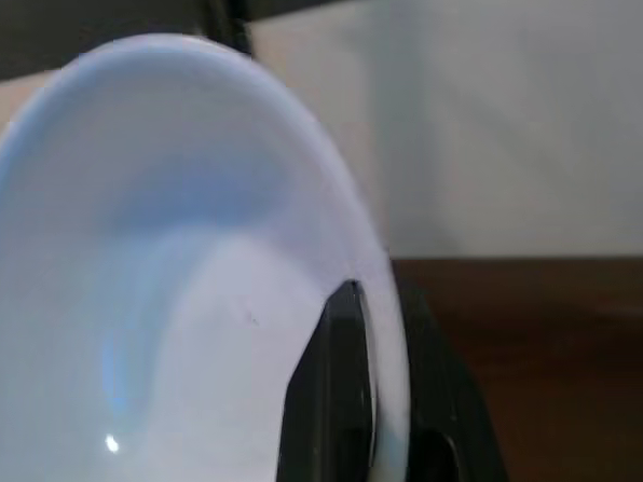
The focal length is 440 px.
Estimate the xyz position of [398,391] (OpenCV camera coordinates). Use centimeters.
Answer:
(1.2, 2.4, 6.8)

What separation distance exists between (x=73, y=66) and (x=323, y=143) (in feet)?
0.24

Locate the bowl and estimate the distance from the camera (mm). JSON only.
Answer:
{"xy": [179, 297], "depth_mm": 137}

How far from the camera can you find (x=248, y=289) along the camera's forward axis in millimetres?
126

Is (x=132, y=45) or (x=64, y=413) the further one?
(x=64, y=413)

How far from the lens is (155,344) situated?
13.9 centimetres

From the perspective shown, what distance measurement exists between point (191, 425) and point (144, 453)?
0.02 m

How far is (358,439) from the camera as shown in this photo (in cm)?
6.3

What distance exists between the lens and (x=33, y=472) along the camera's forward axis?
130 millimetres

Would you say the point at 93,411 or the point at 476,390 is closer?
the point at 476,390

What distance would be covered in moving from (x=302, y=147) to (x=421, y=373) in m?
0.04

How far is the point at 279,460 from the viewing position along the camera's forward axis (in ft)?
0.20

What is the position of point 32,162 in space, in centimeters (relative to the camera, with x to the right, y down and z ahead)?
(-8.1, -2.2, 12.1)

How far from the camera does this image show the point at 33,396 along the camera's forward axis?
137 mm

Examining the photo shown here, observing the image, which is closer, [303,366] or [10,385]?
[303,366]

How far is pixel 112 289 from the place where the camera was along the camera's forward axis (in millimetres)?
142

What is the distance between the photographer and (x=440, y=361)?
7.1cm

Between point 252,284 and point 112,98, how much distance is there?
0.201 ft
